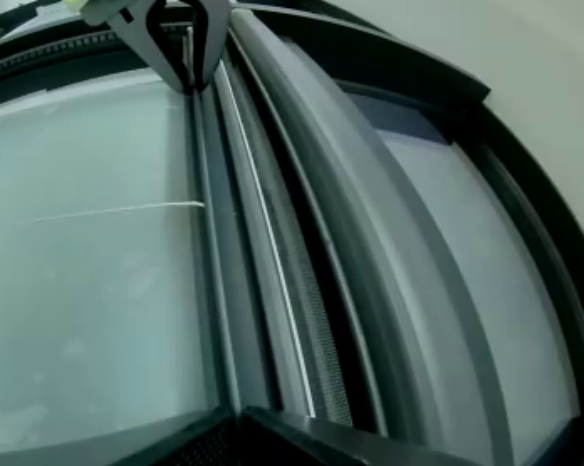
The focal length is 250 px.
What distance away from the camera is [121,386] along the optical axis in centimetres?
12.6

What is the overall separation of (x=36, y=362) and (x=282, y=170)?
9.14 inches

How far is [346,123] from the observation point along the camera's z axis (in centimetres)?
19.5

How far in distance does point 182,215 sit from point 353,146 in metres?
0.160

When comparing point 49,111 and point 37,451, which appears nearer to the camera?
point 37,451

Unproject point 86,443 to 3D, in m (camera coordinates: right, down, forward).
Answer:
(-0.130, 0.135, 0.094)

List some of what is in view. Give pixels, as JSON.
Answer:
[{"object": "bar", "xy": [213, 240]}]

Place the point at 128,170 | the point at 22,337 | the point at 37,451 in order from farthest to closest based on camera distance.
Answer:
1. the point at 128,170
2. the point at 22,337
3. the point at 37,451

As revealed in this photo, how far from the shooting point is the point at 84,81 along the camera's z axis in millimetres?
337

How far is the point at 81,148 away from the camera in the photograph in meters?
0.253

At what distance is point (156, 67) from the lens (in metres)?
0.194

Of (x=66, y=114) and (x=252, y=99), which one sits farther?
(x=66, y=114)

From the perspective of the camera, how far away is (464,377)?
0.315 ft

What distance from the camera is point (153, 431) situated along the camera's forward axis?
0.381 ft

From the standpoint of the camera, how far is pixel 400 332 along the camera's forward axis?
10.2cm

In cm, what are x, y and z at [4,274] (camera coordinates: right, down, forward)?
(-25.5, 2.4, 13.7)

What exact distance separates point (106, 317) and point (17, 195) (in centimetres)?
20.7
